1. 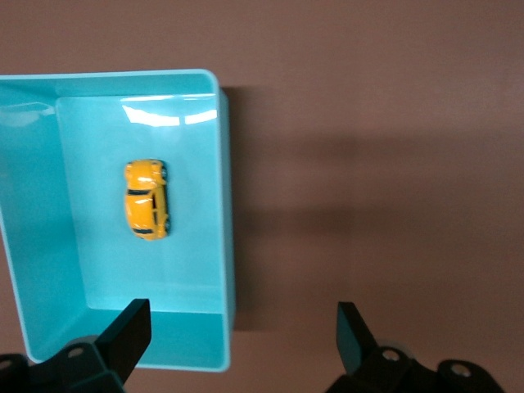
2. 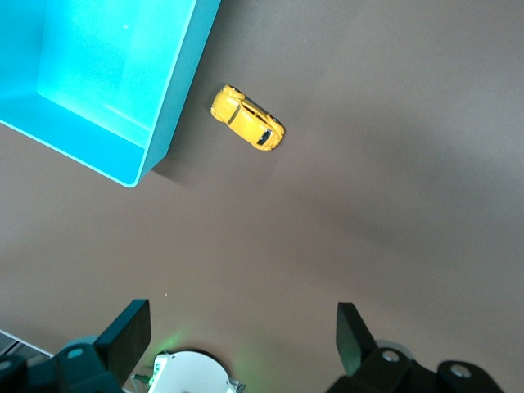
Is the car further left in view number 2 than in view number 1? no
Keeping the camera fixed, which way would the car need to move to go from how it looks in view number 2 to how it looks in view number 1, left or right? left
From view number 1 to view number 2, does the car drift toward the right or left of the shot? right
